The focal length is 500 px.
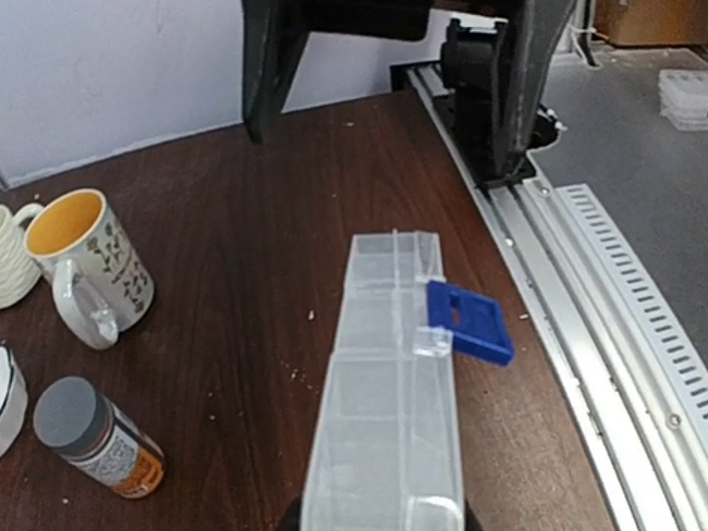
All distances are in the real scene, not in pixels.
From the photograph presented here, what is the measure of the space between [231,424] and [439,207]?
0.297 meters

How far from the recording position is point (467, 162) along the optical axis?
21.82 inches

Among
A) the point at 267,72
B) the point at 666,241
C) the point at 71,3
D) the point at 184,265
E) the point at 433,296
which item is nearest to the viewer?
the point at 433,296

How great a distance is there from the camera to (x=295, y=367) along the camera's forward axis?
41.0 cm

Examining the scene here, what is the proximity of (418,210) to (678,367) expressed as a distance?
0.975 ft

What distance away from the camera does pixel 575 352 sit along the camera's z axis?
1.242 feet

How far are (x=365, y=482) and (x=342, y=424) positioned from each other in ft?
0.043

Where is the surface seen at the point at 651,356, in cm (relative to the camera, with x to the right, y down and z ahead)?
(24.4, 7.6, 36.1)

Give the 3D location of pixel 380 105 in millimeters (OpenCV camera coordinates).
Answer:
(37, -222, 674)

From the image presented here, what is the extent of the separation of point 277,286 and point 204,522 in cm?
22.7

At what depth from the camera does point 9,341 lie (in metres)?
0.469

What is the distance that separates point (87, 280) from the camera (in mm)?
394

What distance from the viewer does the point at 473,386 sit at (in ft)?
1.229

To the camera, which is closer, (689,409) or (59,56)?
(689,409)

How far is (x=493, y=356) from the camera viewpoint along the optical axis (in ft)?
0.344

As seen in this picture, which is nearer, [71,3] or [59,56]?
[71,3]

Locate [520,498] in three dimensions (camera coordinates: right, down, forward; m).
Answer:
(0.113, 0.162, 0.310)

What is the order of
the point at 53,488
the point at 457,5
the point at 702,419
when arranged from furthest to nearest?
the point at 53,488 > the point at 702,419 > the point at 457,5

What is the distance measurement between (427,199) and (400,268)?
1.344 feet

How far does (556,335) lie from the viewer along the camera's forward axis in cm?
39.9

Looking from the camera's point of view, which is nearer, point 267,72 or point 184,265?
point 267,72

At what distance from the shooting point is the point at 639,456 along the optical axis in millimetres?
309

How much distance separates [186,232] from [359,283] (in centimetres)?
46.4
